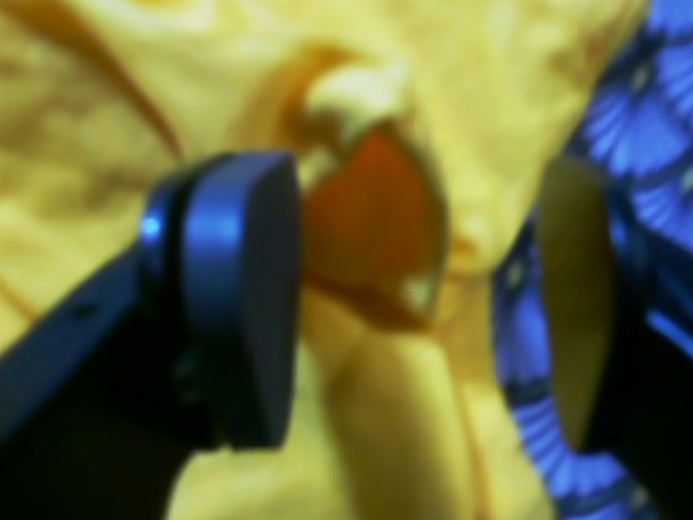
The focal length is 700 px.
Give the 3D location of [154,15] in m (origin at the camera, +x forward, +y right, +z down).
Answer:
(0.157, -0.041, -0.053)

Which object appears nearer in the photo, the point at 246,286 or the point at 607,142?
the point at 246,286

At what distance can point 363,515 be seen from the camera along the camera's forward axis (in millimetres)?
155

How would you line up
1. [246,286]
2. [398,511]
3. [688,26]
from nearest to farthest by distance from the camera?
[246,286] < [398,511] < [688,26]

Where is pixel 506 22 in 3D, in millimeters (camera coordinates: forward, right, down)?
(177, 42, -61)

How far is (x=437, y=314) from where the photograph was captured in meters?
0.168

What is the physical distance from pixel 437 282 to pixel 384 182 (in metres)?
0.027

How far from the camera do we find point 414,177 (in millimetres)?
157

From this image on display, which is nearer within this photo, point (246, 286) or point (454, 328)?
point (246, 286)

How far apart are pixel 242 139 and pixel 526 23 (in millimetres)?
80

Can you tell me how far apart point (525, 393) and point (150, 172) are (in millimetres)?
103

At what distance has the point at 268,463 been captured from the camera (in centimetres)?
15.8

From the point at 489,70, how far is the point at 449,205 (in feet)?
0.122

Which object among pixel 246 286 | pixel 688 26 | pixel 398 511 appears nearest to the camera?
pixel 246 286

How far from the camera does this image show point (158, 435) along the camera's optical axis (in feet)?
0.296

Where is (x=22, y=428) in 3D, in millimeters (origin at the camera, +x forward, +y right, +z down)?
(67, -29, 15)

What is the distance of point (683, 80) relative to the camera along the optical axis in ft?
0.601

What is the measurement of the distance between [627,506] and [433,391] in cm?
5.8

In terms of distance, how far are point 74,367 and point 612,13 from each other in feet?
0.538

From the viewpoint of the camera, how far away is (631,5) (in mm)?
181

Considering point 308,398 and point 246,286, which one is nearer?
point 246,286

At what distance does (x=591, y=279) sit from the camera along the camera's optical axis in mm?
89

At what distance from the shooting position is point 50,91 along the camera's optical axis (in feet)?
0.516
